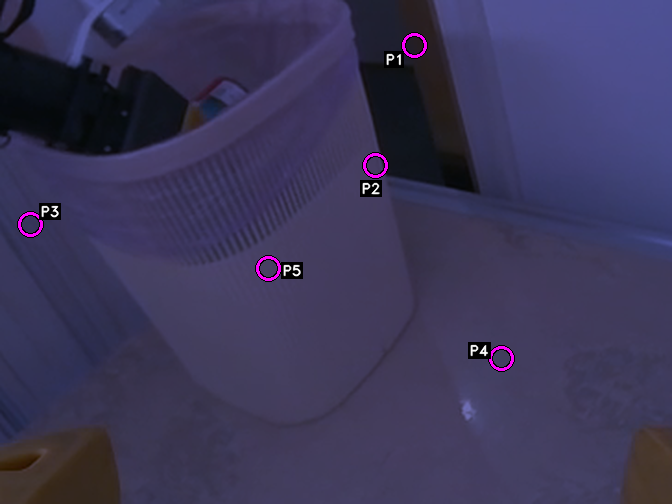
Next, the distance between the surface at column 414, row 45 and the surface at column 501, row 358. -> 40.4cm
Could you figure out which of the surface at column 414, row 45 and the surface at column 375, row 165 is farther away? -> The surface at column 414, row 45
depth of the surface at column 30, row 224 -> 79.3cm
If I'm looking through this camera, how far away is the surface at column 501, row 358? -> 63.6cm
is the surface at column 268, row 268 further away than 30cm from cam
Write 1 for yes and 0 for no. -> 1
